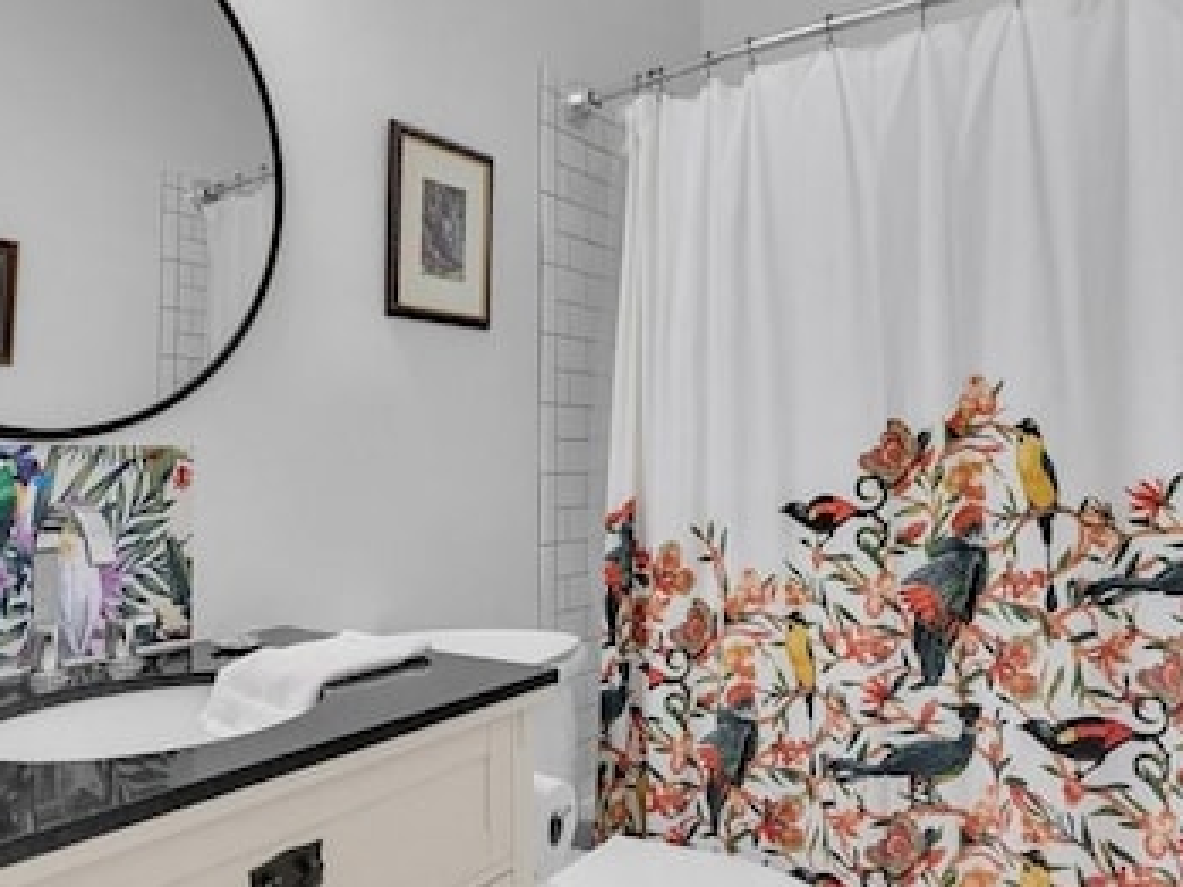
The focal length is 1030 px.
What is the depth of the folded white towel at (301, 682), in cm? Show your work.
Edge pixels: (201, 724), (427, 640)
True size ~ 26.7 cm
Size in the image = sqrt((427 - 201)**2 + (724 - 640)**2) = 241 px
Depth = focal length * true size / size in the image = 1030 * 26.7 / 241 = 114.1 cm
